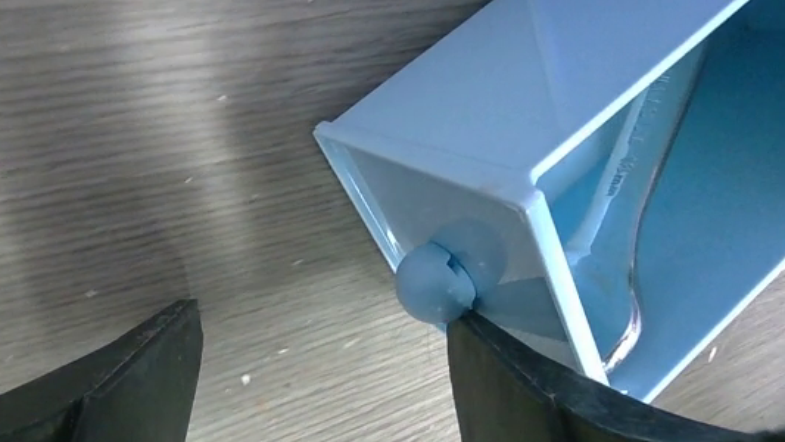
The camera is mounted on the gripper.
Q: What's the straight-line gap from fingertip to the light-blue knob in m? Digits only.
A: 0.033
